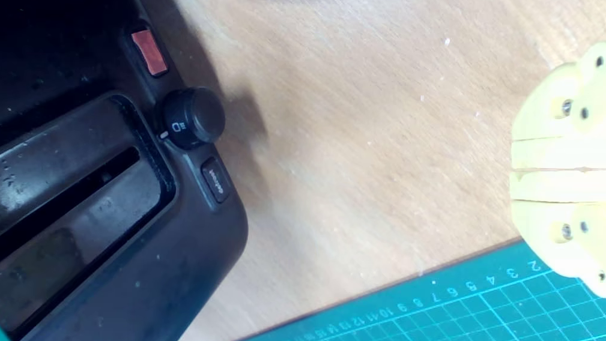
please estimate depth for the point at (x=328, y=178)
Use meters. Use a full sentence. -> Relative to the camera, the point at (x=328, y=178) sits at a depth of 0.329 metres.
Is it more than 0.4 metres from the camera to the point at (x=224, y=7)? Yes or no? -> no
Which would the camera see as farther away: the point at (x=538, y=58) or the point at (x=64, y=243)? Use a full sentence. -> Between the point at (x=538, y=58) and the point at (x=64, y=243), the object deeper in the scene is the point at (x=538, y=58).
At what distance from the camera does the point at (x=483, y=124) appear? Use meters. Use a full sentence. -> Judging by eye, the point at (x=483, y=124) is 0.271 metres from the camera.
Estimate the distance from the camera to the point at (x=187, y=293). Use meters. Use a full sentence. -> The scene depth at the point at (x=187, y=293) is 0.258 metres.
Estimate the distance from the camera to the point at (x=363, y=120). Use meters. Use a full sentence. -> The z-distance from the camera to the point at (x=363, y=120) is 0.297 metres.
